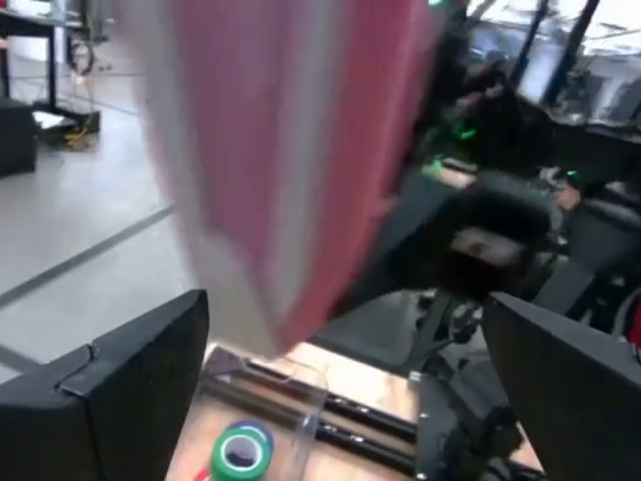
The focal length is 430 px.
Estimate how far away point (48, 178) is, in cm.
303.0
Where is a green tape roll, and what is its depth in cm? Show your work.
Pixel: (239, 452)
Endpoints: (211, 454), (271, 454)
Apparent size = 271 - 211 = 60 px
True size ≈ 6.5 cm
Distance = focal length * true size / apparent size = 430 * 6.5 / 60 = 46.6 cm
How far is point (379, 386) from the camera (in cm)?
69.4
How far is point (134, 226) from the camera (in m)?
2.73
